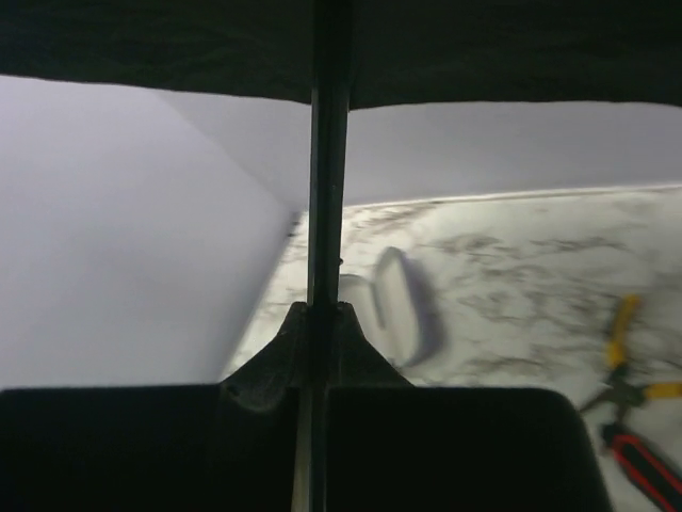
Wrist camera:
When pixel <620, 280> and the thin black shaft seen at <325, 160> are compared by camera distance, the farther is pixel <620, 280>.
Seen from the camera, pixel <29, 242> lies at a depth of 58.8 cm.
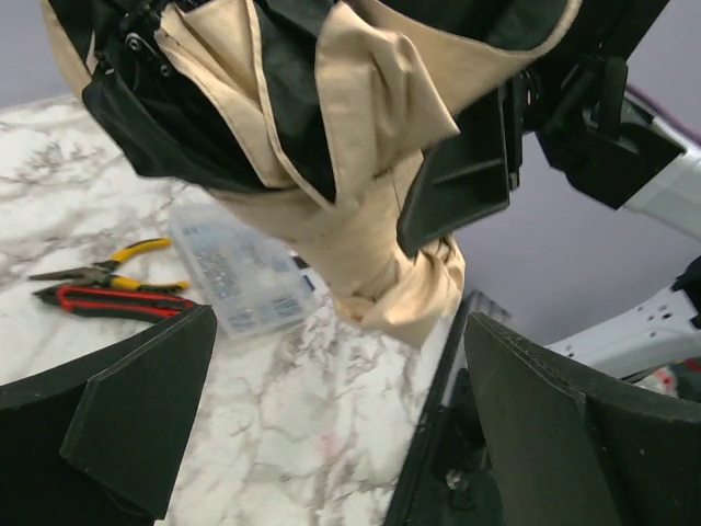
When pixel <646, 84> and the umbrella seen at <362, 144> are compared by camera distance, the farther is pixel <646, 84>.
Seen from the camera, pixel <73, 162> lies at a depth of 57.9 cm.
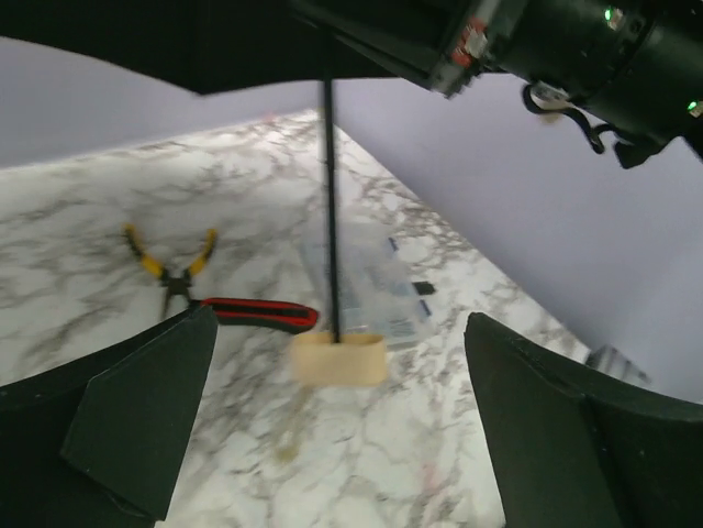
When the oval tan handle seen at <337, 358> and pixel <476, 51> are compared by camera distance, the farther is the oval tan handle seen at <337, 358>.
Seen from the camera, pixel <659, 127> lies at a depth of 21.1 cm.
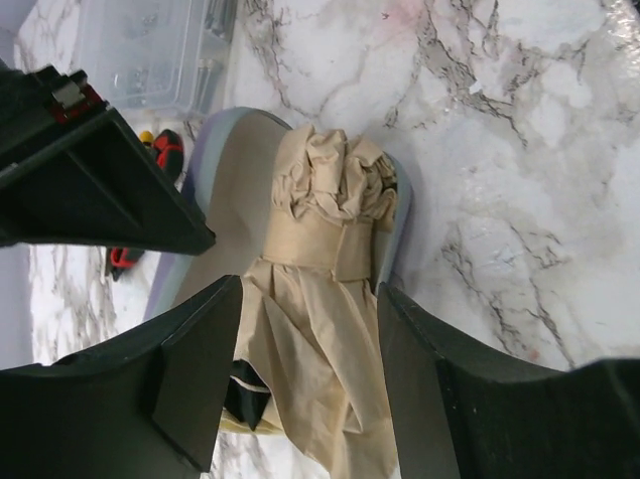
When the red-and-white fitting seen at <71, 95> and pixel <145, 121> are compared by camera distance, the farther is pixel <145, 121>.
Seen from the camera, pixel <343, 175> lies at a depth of 19.5 cm.
